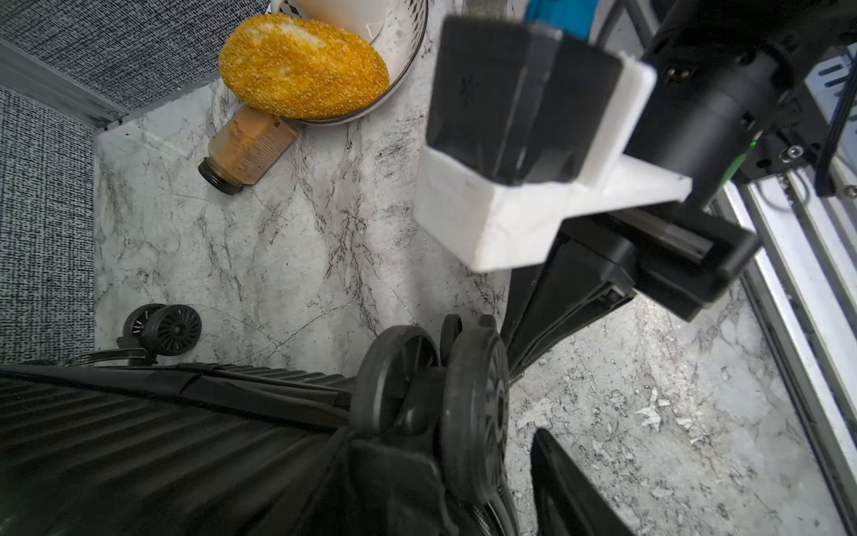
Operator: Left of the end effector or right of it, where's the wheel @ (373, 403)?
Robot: The answer is left.
